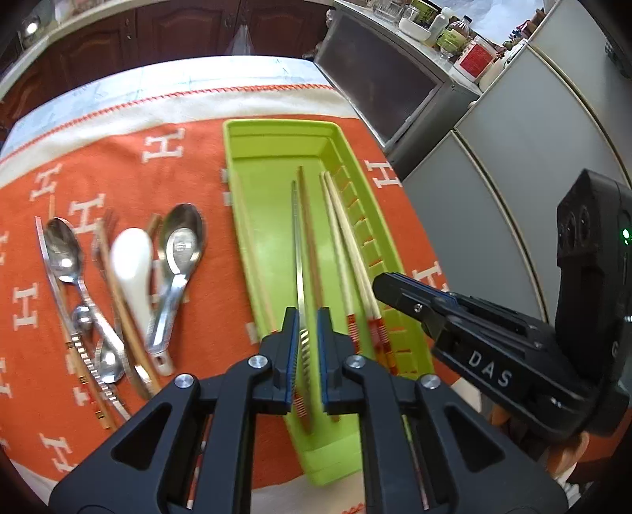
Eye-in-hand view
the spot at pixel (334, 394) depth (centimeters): 7
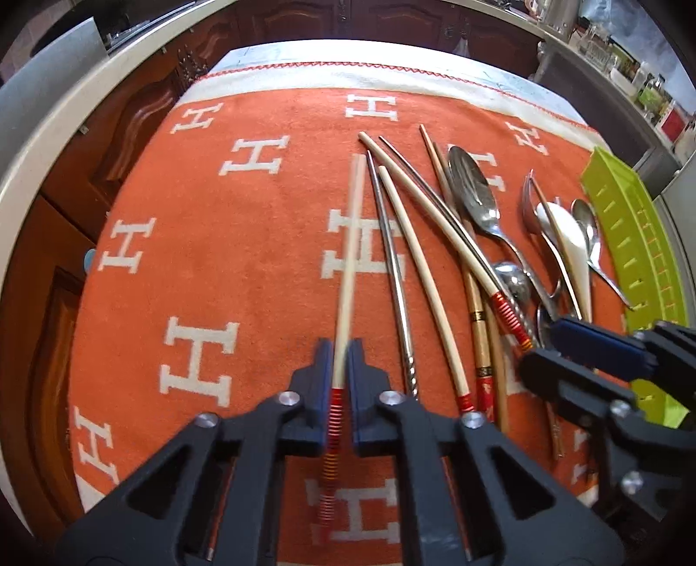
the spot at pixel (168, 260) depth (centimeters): 15
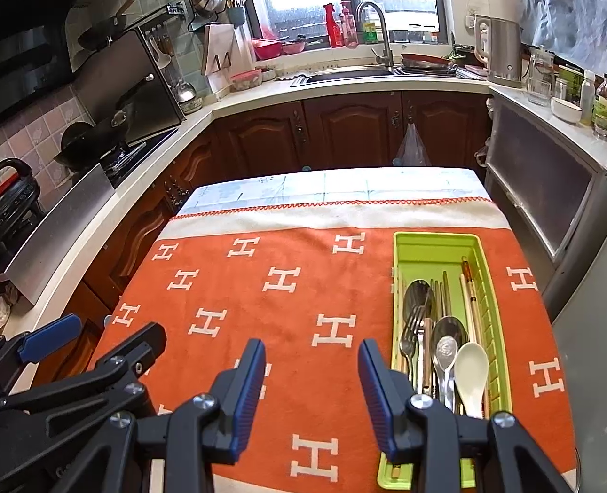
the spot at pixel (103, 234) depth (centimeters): 49
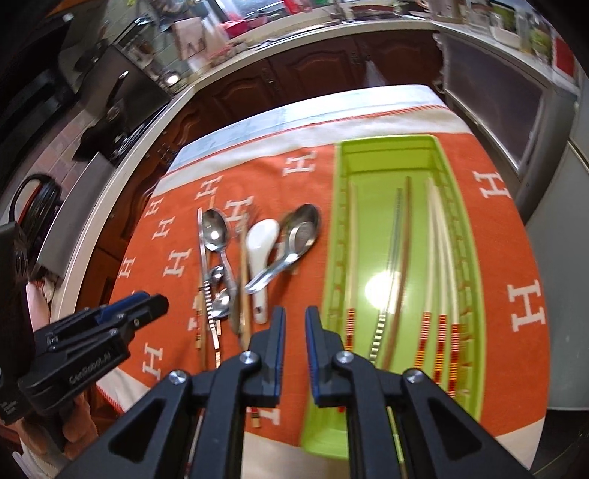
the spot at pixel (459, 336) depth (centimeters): 14
